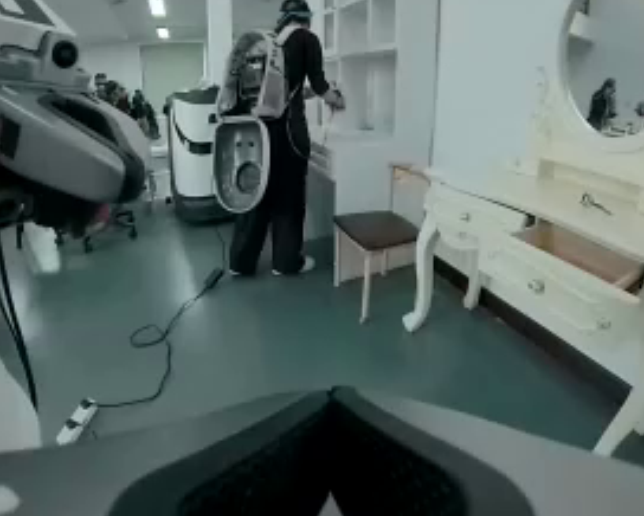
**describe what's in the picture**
A person in dark clothes wearing a backpack-like device stands at a white shelf unit in a room with a green floor, with a dark-seated chair and a cream dressing table with a round mirror to the right, a power strip on the floor, and robot parts in the foreground.

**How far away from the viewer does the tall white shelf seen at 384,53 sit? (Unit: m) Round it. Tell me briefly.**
Approximately 1.8 m.

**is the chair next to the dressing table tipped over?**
No, it's standing upright on its legs.

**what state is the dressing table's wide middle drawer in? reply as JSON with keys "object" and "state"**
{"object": "dressing table middle drawer", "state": "open"}

